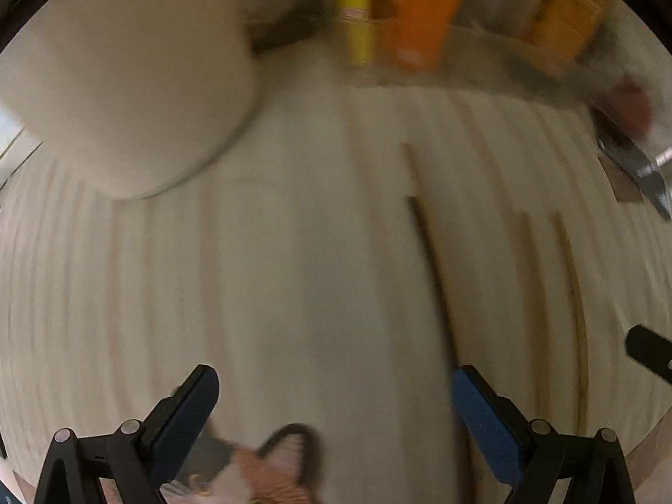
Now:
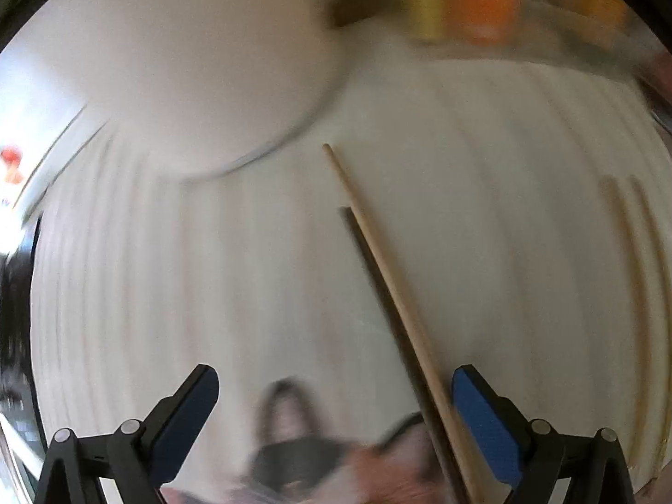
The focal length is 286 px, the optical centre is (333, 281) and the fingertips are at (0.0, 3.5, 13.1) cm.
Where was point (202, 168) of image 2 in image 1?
[129, 193]
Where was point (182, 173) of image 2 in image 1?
[113, 194]
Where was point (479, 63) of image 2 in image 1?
[408, 91]
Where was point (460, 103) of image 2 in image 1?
[383, 129]
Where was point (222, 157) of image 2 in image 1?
[147, 181]
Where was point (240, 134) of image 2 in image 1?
[164, 159]
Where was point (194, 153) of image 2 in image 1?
[122, 177]
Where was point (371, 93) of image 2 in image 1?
[289, 121]
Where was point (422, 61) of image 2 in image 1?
[347, 88]
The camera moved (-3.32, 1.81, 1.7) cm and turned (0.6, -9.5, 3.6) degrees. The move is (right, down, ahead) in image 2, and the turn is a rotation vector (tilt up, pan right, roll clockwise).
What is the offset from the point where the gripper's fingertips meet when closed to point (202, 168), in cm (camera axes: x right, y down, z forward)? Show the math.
In image 1: (129, 193)
Lens distortion: too large to triangulate
Estimated depth ~ 16.1 cm
Right of the camera ~ -8.5 cm
Down from the camera ~ -7.3 cm
From the fingertips = (right, down, depth) - fingertips = (-8.5, -7.3, 16.1) - (0.0, 3.5, 13.1) = (-8.5, -10.8, 3.0) cm
Would closing now pinch that exact spot? no
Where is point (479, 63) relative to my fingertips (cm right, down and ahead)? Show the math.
In image 1: (408, 91)
Lens distortion: too large to triangulate
Estimated depth ~ 13.6 cm
Right of the camera ~ 10.2 cm
Down from the camera ~ -15.2 cm
From the fingertips = (right, down, depth) - fingertips = (10.2, -15.2, 13.6) - (0.0, 3.5, 13.1) = (10.2, -18.7, 0.5) cm
Would closing now pinch that exact spot? no
